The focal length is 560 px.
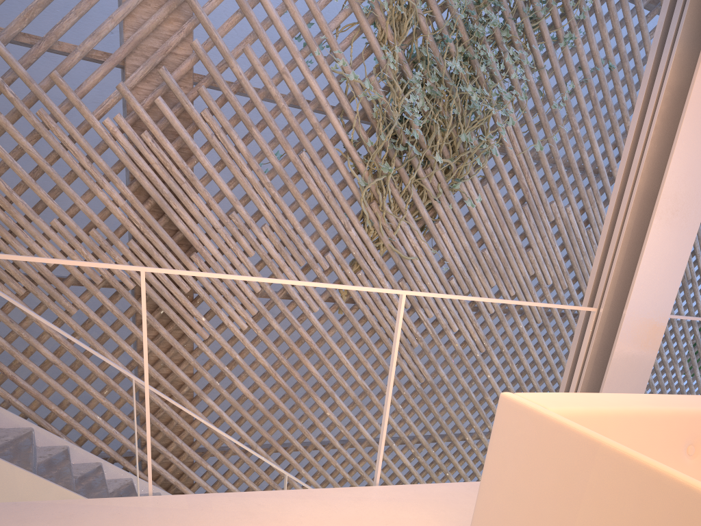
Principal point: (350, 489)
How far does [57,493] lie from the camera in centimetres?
197

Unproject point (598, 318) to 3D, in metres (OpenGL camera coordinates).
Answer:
(0.66, 0.45, -1.49)

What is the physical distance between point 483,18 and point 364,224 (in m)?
0.94

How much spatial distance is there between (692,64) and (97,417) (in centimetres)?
231

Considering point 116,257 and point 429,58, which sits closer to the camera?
point 116,257

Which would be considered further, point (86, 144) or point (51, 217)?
point (51, 217)

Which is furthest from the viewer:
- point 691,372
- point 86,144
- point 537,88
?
point 691,372

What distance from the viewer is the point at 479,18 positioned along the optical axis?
8.02ft

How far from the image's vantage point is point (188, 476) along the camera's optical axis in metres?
2.81

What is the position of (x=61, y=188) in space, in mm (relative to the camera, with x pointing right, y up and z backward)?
(-1061, 1106, -2071)

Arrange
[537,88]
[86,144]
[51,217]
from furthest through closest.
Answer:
[51,217]
[537,88]
[86,144]

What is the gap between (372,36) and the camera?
7.58 ft

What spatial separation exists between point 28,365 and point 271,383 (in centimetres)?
215

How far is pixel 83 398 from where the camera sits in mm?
3859

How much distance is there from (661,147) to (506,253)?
1759mm

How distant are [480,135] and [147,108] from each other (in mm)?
1542

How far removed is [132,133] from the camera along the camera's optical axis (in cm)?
209

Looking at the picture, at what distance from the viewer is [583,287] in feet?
11.0

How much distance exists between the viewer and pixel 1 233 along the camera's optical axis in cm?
204

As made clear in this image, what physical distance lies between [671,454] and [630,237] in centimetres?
65

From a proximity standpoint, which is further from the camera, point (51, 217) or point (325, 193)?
point (51, 217)

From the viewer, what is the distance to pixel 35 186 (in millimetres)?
2031

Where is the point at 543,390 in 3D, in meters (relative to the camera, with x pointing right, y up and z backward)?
(1.25, 0.64, -3.66)
